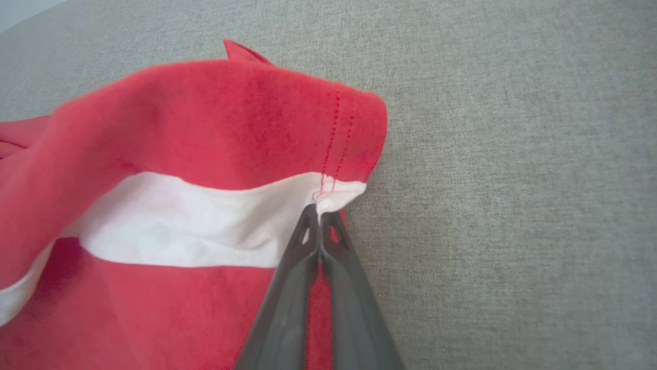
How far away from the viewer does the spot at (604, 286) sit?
The spot at (604, 286) sits about 0.090 m away.
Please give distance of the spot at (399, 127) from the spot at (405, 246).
It comes to 0.056 m.
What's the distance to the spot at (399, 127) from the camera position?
The spot at (399, 127) sits about 0.120 m away.
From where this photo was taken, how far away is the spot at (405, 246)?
The camera is 0.108 m from the spot at (405, 246).
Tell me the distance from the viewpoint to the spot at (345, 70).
Somewhere near 0.136 m.
